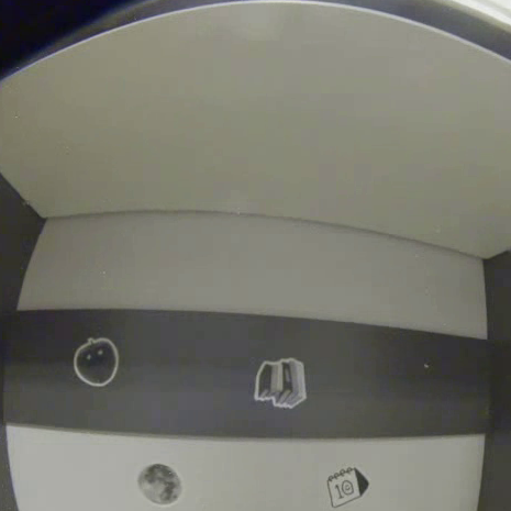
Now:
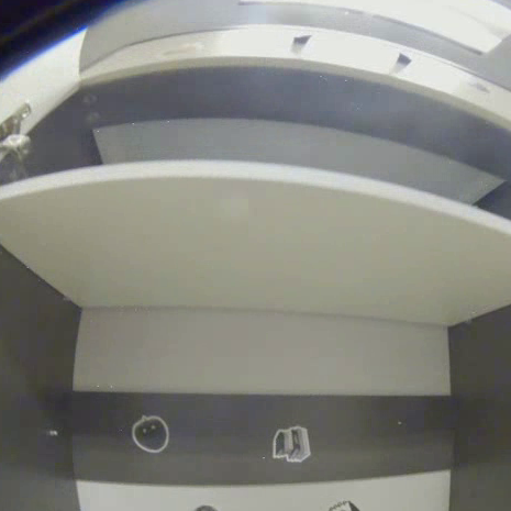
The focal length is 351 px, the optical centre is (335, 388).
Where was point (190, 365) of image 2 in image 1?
[158, 276]
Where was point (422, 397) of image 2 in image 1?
[453, 337]
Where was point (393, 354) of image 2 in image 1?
[420, 282]
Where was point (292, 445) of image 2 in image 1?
[282, 384]
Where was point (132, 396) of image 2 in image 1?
[80, 313]
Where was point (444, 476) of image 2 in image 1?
[476, 442]
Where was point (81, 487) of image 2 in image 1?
[11, 433]
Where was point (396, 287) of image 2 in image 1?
[432, 178]
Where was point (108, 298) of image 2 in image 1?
[76, 200]
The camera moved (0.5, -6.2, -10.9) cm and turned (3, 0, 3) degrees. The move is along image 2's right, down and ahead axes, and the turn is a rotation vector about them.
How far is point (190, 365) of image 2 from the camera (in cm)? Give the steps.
Same point in image 1: (158, 276)
Lens distortion: too large to triangulate
Depth ≈ 39.0 cm
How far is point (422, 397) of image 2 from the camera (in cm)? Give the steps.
Same point in image 1: (453, 337)
Lens distortion: too large to triangulate
Depth ≈ 47.5 cm
